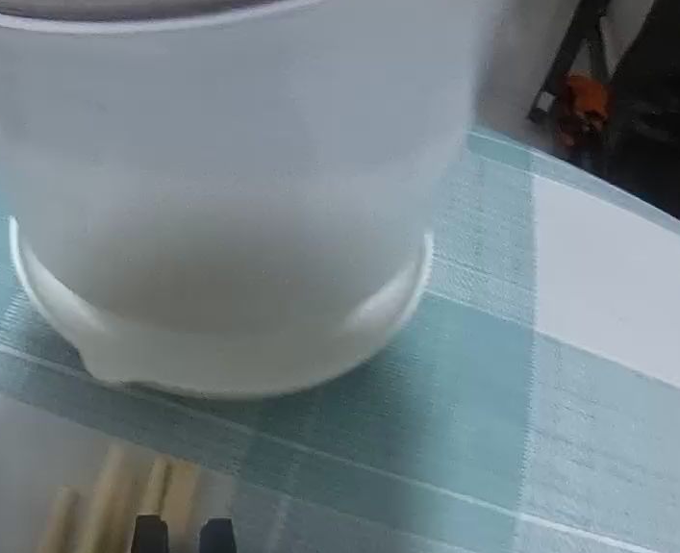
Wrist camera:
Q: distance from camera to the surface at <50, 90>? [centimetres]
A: about 7.1cm
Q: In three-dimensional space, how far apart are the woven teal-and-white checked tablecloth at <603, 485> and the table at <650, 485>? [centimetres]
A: about 1.9cm
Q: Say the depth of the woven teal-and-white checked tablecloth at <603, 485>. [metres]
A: about 0.151m
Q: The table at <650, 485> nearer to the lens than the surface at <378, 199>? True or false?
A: false
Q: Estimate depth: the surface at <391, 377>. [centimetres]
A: about 15.7cm
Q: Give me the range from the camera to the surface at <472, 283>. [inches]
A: about 7.2in
